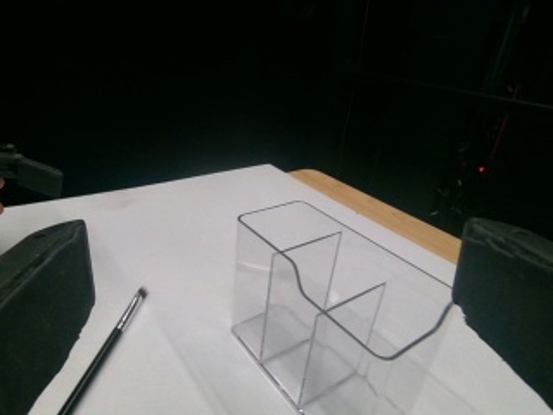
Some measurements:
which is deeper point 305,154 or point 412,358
point 305,154
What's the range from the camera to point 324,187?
63.0 cm
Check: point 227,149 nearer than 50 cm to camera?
no
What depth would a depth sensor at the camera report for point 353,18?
131.7 cm
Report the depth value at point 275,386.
25.8 cm
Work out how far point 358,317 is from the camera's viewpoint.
23.4 cm
